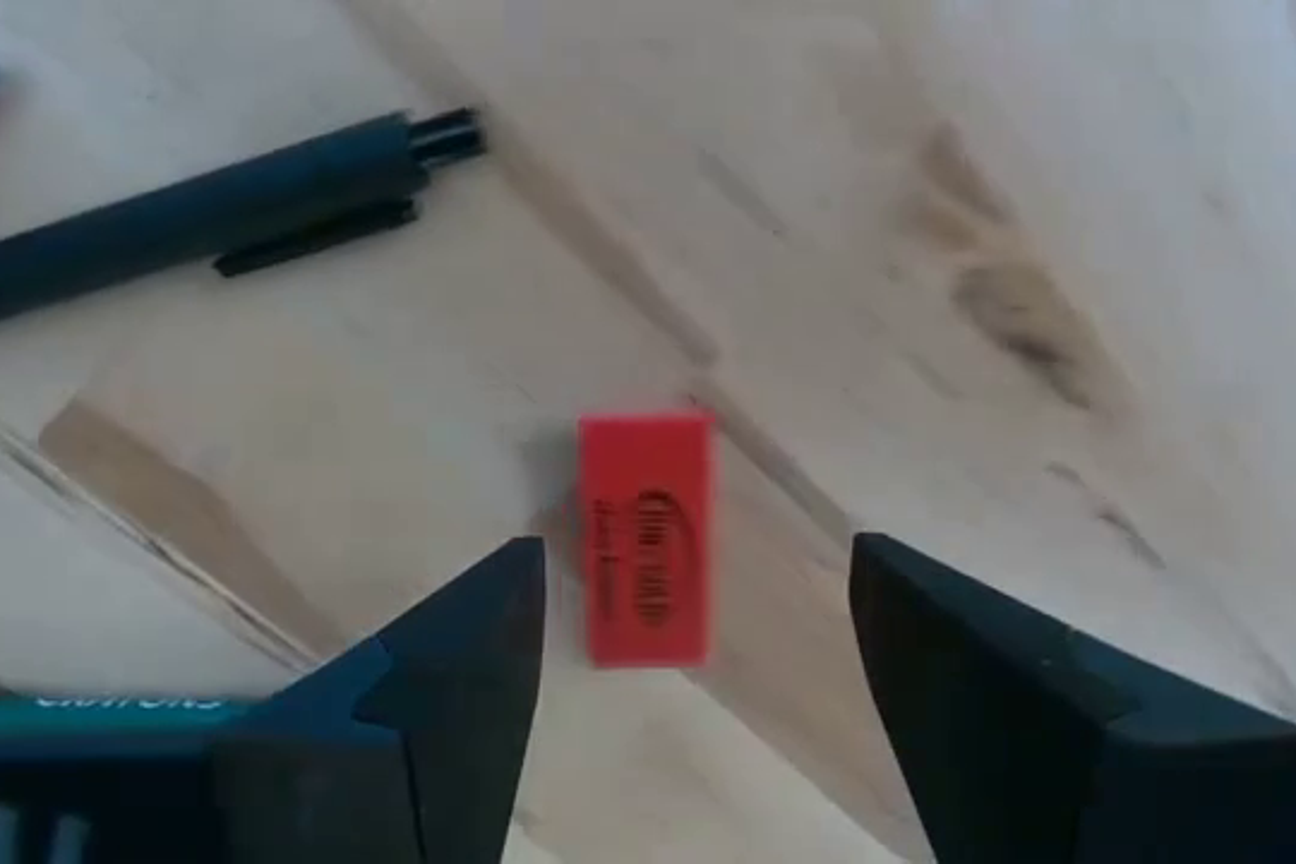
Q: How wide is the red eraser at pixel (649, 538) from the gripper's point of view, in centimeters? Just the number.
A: 2.0
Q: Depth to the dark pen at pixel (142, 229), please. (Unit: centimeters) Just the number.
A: 10.7
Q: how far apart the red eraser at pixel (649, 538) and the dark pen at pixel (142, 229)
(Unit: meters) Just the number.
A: 0.085
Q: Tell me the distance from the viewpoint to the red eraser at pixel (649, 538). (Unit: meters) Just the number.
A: 0.124
